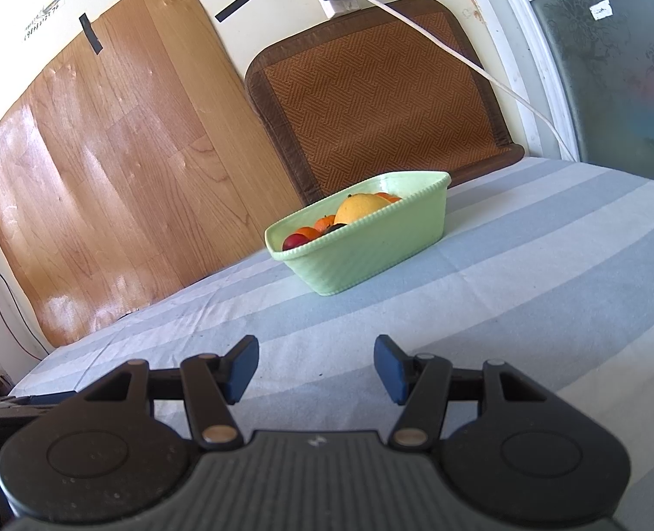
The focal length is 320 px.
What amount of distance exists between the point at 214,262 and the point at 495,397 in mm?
558

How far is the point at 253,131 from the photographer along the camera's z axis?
479 millimetres

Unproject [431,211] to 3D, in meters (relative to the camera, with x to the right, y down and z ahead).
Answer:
(0.089, -0.045, 0.261)

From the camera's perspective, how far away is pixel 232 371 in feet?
0.299

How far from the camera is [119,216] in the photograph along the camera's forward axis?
0.522m

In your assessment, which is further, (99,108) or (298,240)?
(99,108)

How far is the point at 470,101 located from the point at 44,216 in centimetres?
88.6

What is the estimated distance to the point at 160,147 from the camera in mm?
481

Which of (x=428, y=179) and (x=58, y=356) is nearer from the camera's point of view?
(x=428, y=179)

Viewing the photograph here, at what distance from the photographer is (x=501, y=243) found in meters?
0.230

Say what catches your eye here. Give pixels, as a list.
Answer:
- red plum [294,240]
- yellow fruit [359,208]
- white cable [452,53]

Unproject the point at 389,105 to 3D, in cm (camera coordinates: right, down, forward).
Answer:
(10.1, -25.2, 45.8)

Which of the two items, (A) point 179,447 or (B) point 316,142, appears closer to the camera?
(A) point 179,447

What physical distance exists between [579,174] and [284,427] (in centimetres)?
37.7

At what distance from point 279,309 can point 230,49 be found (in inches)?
17.09

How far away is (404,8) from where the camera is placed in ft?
1.275

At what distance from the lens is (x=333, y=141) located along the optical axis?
18.82 inches

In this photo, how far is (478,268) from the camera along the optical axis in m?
0.215
